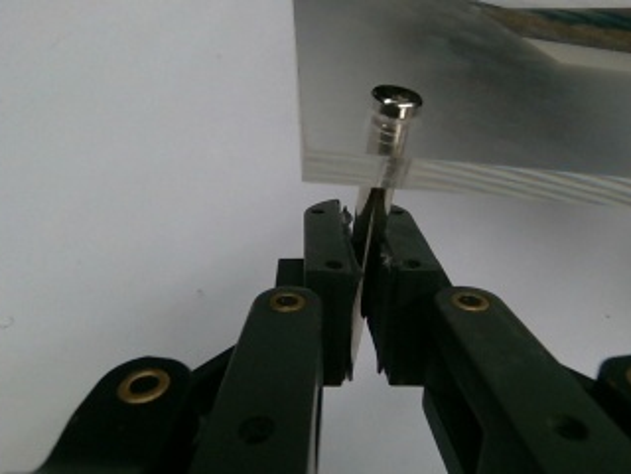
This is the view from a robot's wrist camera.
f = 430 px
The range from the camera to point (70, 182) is 17.4 centimeters.
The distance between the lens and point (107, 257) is 15.8 centimeters.
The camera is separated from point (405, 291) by 7.9 centimeters.
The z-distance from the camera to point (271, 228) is 17.6 centimeters.
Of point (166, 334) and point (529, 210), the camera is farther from point (529, 210).
